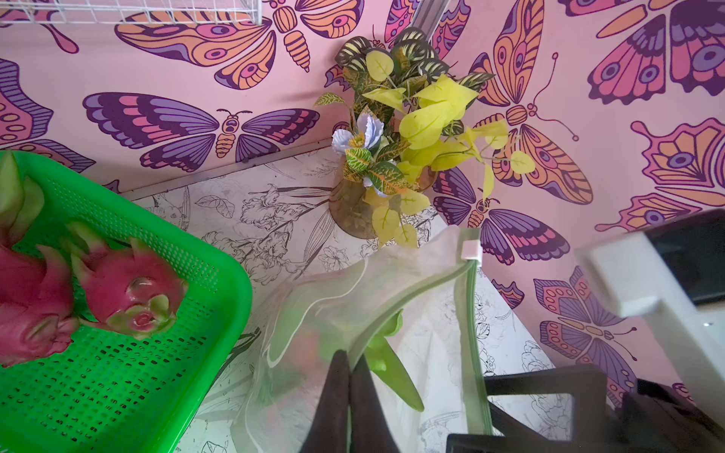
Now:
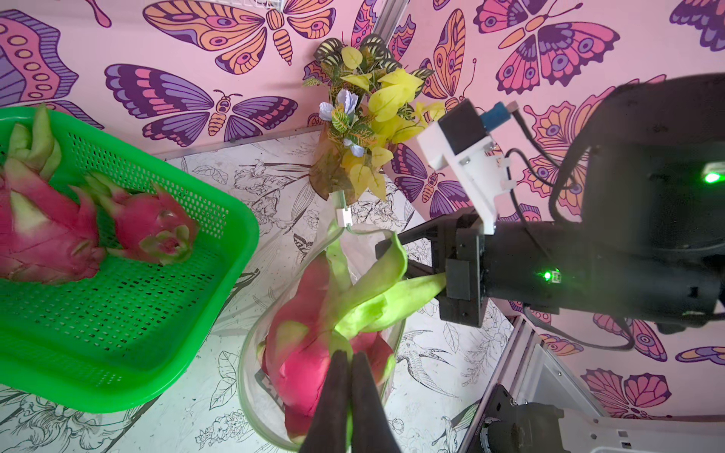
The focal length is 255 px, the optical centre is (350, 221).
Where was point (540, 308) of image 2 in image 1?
moved
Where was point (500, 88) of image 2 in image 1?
[593, 96]
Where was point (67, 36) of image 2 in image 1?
[27, 68]
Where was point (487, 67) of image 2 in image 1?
[575, 65]
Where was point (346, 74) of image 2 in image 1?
[371, 88]
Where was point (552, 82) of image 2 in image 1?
[689, 88]
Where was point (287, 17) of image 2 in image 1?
[300, 15]
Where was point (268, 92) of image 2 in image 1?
[282, 105]
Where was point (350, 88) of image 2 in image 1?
[376, 107]
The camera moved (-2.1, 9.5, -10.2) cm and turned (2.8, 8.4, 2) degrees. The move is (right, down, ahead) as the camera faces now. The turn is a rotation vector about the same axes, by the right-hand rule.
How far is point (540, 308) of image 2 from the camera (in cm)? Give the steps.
Match in image 1: it moved, so can't triangulate
Depth ~ 17.6 cm
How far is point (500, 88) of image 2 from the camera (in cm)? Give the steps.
Match in image 1: (593, 96)
Lens distortion: small, but non-square pixels can throw off triangulation
Depth ~ 52.9 cm
